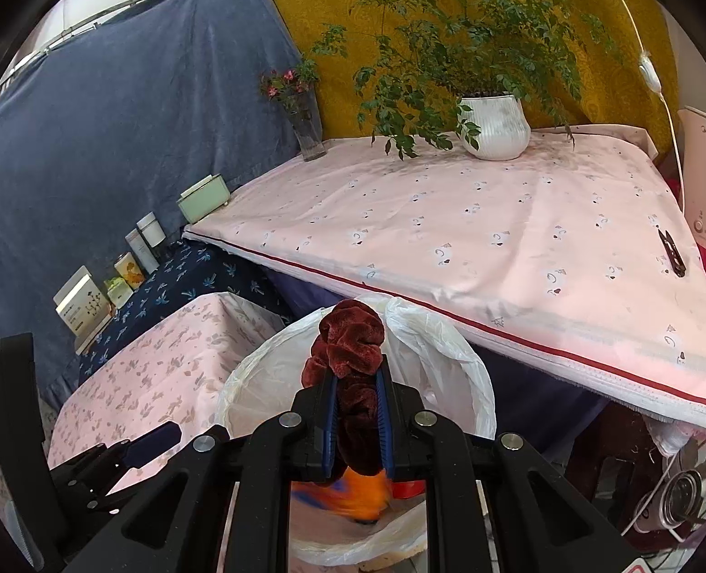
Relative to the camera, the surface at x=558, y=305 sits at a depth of 8 inches.
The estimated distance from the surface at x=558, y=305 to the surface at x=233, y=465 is 10 inches.
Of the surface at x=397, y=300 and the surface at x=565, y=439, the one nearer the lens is the surface at x=397, y=300.
